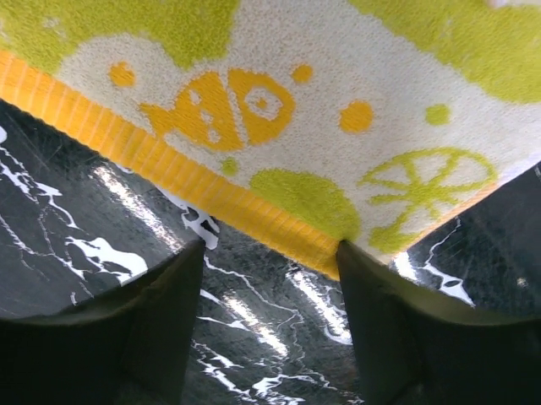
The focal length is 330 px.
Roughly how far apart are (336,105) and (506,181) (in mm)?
74

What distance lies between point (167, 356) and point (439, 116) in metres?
0.117

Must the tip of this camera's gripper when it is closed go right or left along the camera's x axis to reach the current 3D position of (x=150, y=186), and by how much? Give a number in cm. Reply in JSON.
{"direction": "left", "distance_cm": 4.9}

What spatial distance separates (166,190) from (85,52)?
53mm

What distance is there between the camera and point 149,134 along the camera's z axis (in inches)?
4.64

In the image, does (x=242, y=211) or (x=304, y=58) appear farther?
(x=242, y=211)

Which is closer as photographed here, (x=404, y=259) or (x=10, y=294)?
(x=404, y=259)

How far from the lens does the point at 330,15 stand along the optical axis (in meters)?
0.095

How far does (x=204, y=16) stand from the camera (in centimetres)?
9.6

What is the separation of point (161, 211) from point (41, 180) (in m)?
0.050

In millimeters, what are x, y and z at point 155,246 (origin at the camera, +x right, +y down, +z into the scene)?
(-56, 19, 156)

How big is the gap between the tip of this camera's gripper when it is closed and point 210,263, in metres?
0.032

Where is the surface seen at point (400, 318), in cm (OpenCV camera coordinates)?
(3.0, 2.7, 7.8)

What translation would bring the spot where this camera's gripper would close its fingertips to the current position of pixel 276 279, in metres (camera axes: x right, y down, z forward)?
(0.003, 0.018, 0.017)

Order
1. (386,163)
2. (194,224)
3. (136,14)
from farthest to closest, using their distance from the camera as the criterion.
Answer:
(194,224)
(386,163)
(136,14)

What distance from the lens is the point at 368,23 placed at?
96 mm

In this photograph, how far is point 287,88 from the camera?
108 mm

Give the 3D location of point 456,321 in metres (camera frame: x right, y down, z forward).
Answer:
(0.035, 0.022, 0.062)

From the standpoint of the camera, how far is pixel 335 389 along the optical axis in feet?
0.760

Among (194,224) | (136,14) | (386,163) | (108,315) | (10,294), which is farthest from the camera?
(10,294)

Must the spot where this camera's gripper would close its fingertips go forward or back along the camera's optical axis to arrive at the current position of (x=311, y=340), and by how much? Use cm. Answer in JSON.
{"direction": "forward", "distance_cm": 4.7}

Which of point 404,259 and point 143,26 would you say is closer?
point 143,26

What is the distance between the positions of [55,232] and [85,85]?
79 mm

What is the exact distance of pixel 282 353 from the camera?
0.675ft

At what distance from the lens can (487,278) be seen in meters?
0.159

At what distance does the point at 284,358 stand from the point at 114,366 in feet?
0.528

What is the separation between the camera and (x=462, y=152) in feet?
0.388
